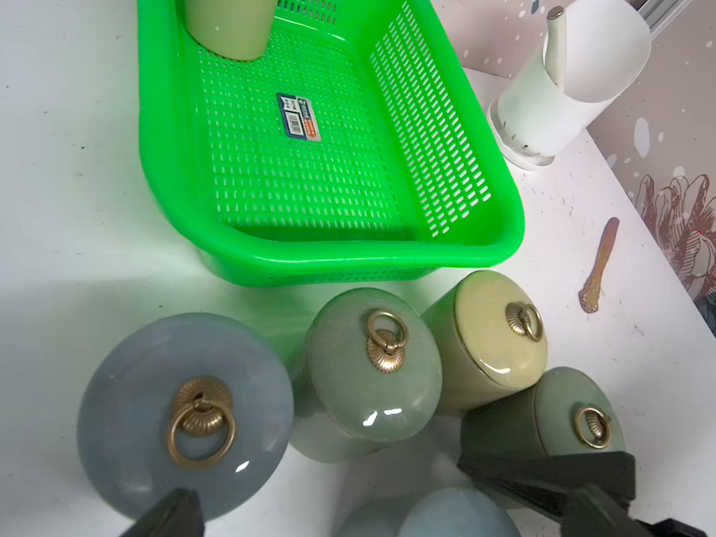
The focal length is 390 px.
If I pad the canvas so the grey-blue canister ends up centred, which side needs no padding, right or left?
Right

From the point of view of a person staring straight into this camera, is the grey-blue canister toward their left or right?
Right

